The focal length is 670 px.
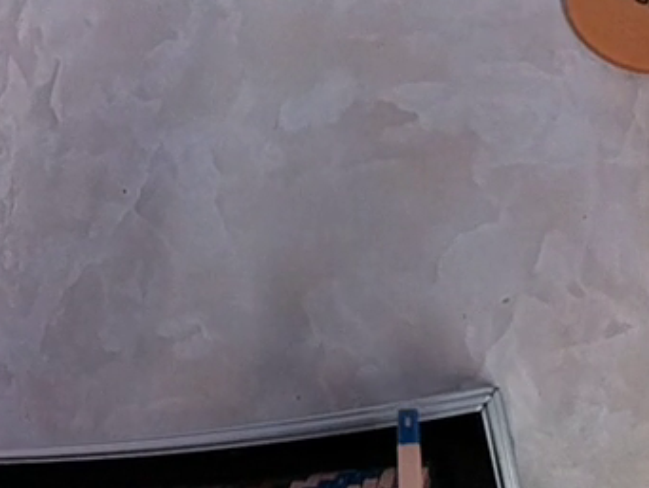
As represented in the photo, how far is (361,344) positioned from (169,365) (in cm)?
5.9

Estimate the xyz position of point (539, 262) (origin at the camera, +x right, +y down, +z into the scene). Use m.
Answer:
(0.057, 0.005, 0.171)

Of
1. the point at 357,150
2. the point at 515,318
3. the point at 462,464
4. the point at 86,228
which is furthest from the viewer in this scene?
the point at 86,228

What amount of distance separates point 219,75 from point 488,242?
0.102 metres

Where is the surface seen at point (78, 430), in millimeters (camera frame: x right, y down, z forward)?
(-79, 60, 200)

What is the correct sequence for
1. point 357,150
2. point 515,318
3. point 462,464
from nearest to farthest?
1. point 462,464
2. point 515,318
3. point 357,150

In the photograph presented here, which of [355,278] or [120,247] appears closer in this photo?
[355,278]

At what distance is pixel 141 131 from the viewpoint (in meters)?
0.215

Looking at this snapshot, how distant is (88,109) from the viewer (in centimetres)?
22.5

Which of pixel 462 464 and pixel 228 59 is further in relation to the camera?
pixel 228 59

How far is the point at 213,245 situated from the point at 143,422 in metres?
0.058

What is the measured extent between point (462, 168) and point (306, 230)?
0.047 m

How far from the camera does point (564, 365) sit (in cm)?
16.3

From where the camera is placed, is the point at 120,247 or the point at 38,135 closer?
the point at 120,247

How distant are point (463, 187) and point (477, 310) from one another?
34mm

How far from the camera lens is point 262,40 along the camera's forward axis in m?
0.210

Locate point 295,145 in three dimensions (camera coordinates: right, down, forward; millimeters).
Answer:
(-9, -29, 198)

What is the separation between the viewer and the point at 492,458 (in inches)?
5.25

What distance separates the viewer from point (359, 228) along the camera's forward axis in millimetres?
187

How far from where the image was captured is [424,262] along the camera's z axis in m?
0.180

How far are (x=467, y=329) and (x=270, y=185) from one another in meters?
0.071

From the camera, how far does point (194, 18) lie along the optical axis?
8.66 inches

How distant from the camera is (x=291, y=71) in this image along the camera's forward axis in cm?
20.4
